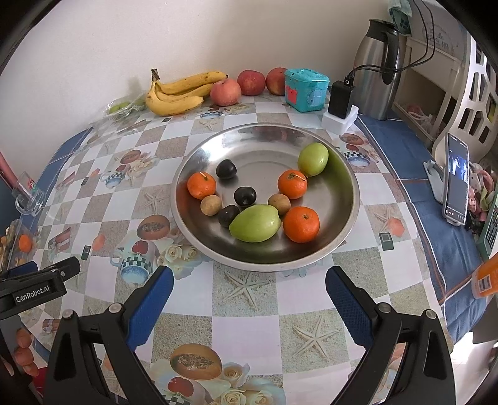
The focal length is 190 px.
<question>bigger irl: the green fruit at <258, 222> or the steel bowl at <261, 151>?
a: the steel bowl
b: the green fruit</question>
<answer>a</answer>
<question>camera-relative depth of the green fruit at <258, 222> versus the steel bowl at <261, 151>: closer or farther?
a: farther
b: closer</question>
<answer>b</answer>
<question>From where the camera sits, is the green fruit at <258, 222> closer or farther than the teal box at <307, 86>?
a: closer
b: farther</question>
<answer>a</answer>
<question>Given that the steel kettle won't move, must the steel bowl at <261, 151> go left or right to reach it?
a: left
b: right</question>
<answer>b</answer>
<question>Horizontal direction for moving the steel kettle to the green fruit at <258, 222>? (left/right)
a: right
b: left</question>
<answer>b</answer>
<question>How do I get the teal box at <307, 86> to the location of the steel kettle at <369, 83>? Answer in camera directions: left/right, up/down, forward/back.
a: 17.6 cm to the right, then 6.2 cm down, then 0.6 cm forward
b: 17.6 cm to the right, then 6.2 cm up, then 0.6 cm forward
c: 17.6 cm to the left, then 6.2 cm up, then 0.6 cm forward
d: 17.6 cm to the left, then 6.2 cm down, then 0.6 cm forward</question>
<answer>b</answer>
